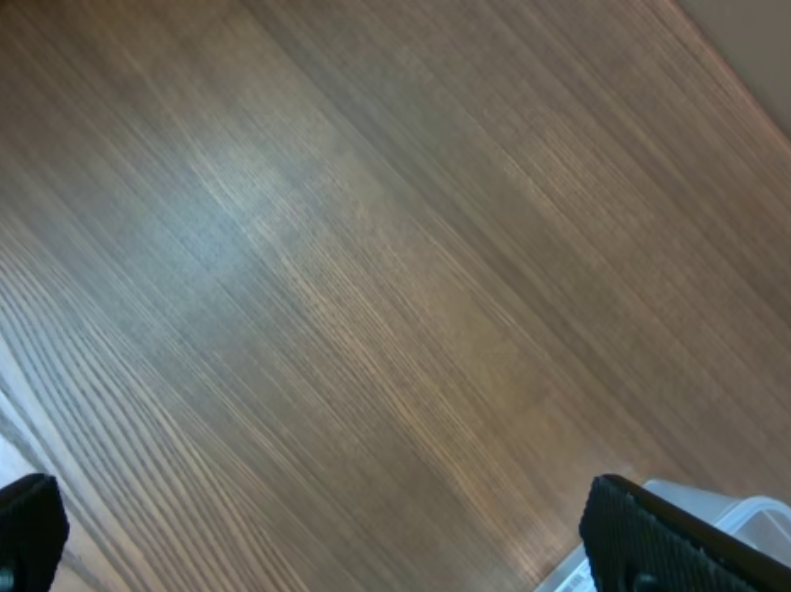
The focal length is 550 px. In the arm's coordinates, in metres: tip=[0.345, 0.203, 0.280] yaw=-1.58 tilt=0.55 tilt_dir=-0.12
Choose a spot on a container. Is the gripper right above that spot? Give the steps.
Container: pixel (759, 519)
Spot straight below the gripper: (298, 393)
Error right in the image ≈ 0.263 m
Error up in the image ≈ -0.066 m
Image right, in the arm's axes = (cos(yaw), sin(yaw)) = (cos(-1.58), sin(-1.58)) = (-0.009, -1.000)
Image up, in the arm's axes = (-sin(yaw), cos(yaw)) = (1.000, -0.009)
Move = error right · image right + error up · image up = 0.263 · (-0.009, -1.000) + (-0.066) · (1.000, -0.009) = (-0.068, -0.262) m
Target = tip + move = (0.345, 0.203) + (-0.068, -0.262) = (0.277, -0.059) m
Distance to move = √((-0.068)² + (-0.262)²) = 0.271 m
Lined up (within 0.02 m)? 0.271 ≥ 0.02, so no
